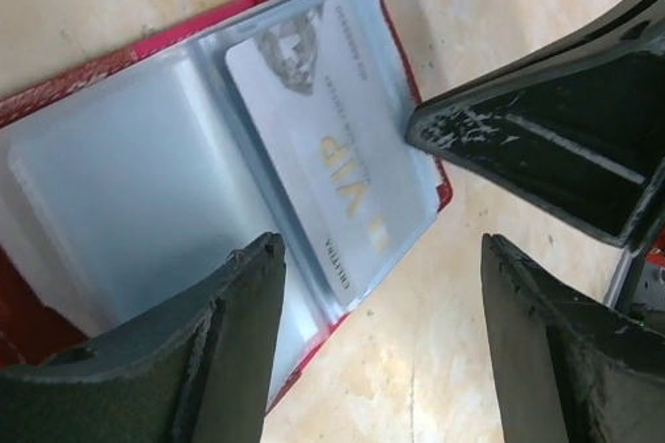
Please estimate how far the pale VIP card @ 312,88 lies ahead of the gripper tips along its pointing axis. 4.8 centimeters
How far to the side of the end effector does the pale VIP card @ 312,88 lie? Left: 2.1 centimeters
